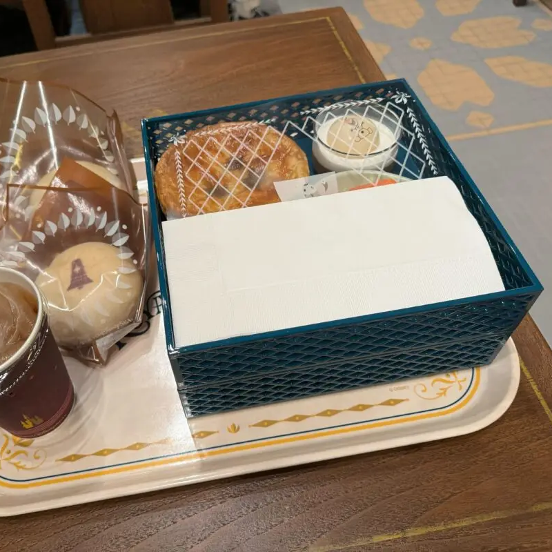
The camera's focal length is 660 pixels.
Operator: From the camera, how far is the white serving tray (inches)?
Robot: approx. 16.4 inches
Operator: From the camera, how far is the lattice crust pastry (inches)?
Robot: approx. 18.3 inches
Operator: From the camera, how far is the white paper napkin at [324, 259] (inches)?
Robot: approx. 15.0 inches
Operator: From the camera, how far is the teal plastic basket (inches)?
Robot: approx. 14.7 inches
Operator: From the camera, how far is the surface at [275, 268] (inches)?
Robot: approx. 15.0 inches
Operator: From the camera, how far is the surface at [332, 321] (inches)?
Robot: approx. 14.2 inches
